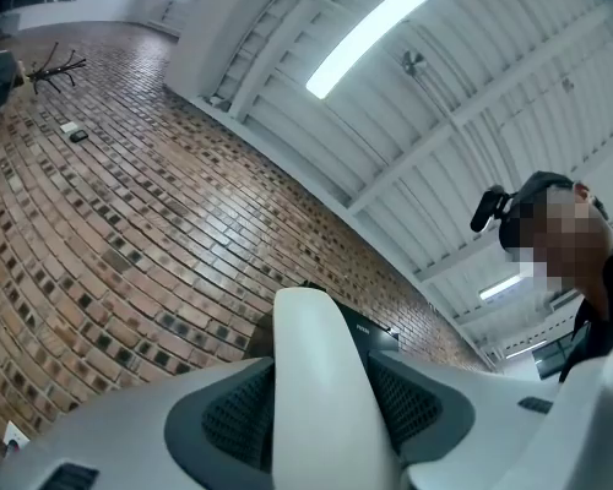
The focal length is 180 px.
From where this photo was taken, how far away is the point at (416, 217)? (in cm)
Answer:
200.3cm from the camera.
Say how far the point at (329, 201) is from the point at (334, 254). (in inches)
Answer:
Around 26.3in.
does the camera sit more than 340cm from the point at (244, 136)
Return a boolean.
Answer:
False
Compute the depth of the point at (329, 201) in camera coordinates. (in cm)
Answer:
Maybe 180.9cm.
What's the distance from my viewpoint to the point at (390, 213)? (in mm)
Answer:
2068mm or so.
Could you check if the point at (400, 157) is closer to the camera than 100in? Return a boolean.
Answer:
True
